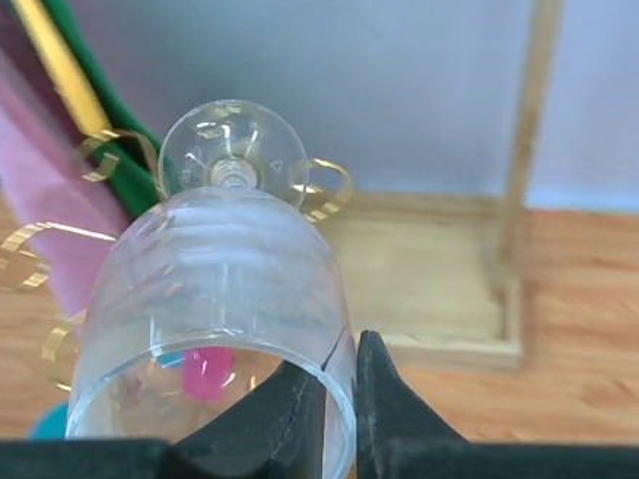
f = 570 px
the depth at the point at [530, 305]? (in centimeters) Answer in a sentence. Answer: Looking through the camera, the point at [530, 305] is about 68.5 centimeters away.
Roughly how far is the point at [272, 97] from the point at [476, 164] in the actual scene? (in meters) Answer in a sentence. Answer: The distance from the point at [272, 97] to the point at [476, 164] is 0.295 meters.
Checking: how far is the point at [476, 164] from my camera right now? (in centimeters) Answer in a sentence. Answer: The camera sees the point at [476, 164] at a depth of 79.0 centimeters.
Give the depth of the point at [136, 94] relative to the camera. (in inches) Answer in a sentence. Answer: The range from the camera to the point at [136, 94] is 32.5 inches.
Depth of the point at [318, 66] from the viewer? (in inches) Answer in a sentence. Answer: In this image, the depth of the point at [318, 66] is roughly 28.5 inches.
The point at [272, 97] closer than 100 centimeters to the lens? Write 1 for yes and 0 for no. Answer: 1
